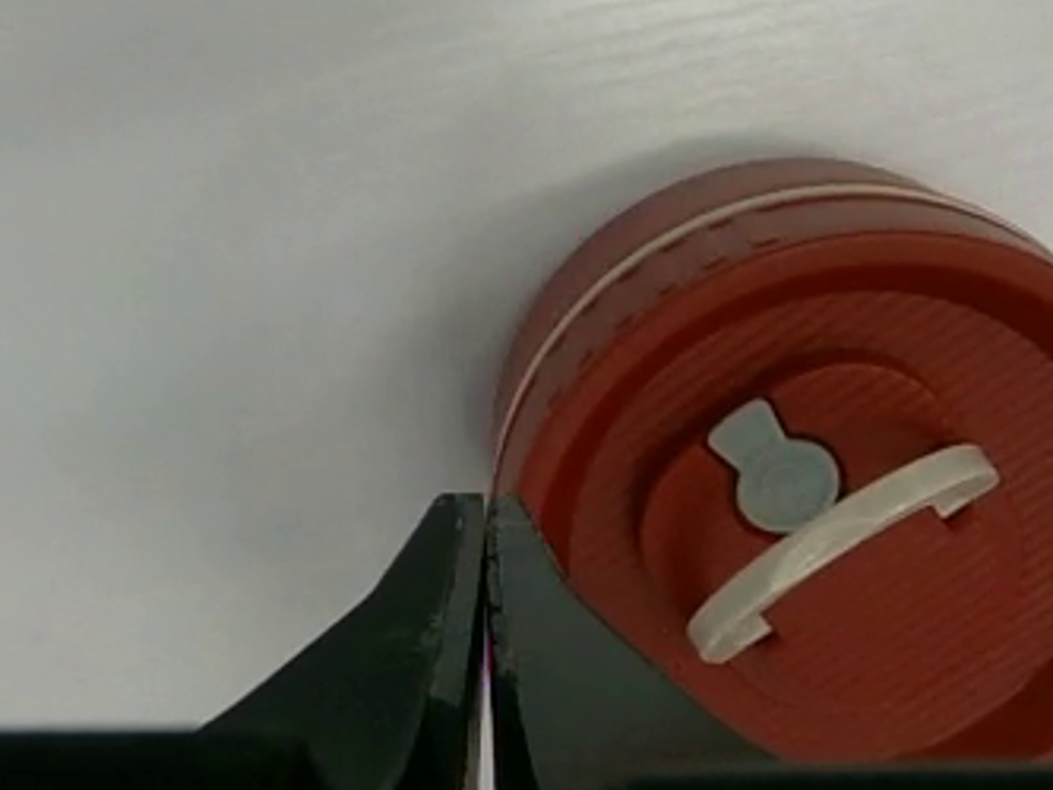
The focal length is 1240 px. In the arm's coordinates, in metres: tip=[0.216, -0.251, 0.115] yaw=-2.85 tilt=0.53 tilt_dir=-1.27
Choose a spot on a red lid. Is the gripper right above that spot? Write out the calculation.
Red lid: at (839, 295)
Spot straight below the gripper: (488, 294)
Error right in the image ≈ 0.055 m
Error up in the image ≈ 0.015 m
Image right, in the arm's axes = (cos(yaw), sin(yaw)) = (cos(-2.85), sin(-2.85)) = (-0.958, -0.287)
Image up, in the arm's axes = (-sin(yaw), cos(yaw)) = (0.287, -0.958)
Move = error right * image right + error up * image up = 0.055 * (-0.958, -0.287) + 0.015 * (0.287, -0.958) = (-0.048, -0.030) m
New position = tip + move = (0.216, -0.251) + (-0.048, -0.030) = (0.168, -0.281) m
Length of the move = sqrt((-0.048)^2 + (-0.030)^2) = 0.057 m
Lined up (within 0.02 m)? 0.057 >= 0.02, so no
